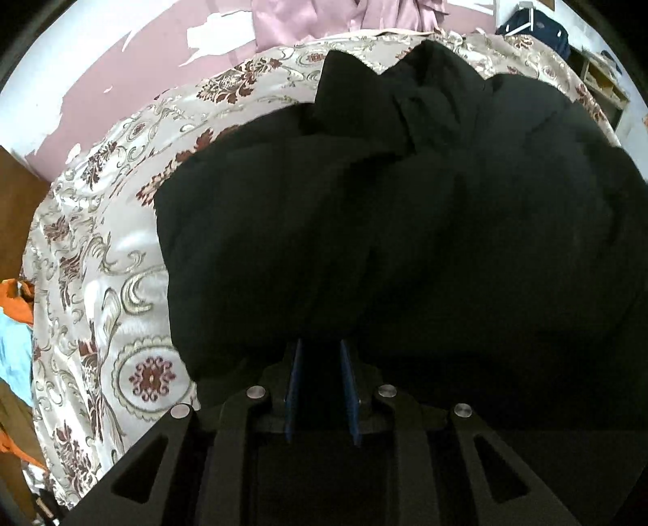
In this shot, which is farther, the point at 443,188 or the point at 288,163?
the point at 288,163

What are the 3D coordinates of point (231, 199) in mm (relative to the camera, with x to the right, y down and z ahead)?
(-51, -47, 131)

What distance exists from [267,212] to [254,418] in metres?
0.095

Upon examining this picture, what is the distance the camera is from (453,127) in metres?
0.171

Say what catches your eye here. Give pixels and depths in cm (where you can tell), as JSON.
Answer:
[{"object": "large black fabric garment", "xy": [405, 226], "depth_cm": 11.3}, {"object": "shiny cream satin bedspread", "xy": [96, 283]}]

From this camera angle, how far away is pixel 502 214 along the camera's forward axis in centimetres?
10.5

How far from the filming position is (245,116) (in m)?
0.255

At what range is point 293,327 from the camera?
0.371 ft

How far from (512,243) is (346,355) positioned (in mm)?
100

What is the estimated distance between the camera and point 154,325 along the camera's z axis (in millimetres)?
152

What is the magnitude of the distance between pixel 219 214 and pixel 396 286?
10.3 centimetres

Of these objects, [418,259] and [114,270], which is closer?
[418,259]

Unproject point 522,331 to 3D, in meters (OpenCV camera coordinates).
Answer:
(0.094, 0.023, 0.086)

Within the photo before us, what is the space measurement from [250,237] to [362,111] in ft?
0.521

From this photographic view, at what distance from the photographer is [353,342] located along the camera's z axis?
0.107m

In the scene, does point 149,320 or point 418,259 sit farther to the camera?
point 149,320

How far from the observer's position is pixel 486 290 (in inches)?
3.87

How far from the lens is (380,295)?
109mm
